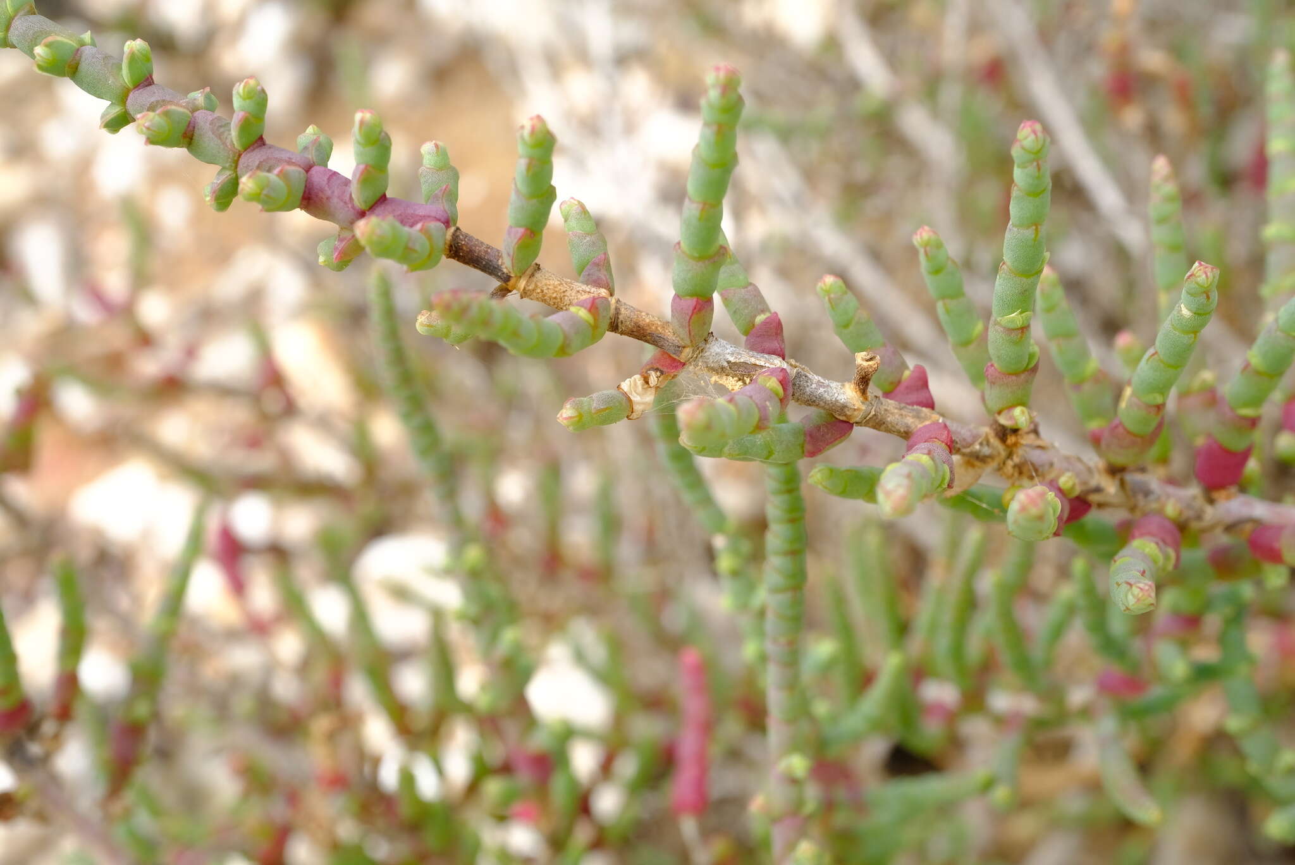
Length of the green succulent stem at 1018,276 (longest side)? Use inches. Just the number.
0.9
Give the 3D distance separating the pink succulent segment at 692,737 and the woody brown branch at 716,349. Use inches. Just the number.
3.1
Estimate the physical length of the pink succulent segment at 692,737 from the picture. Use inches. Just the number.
0.8
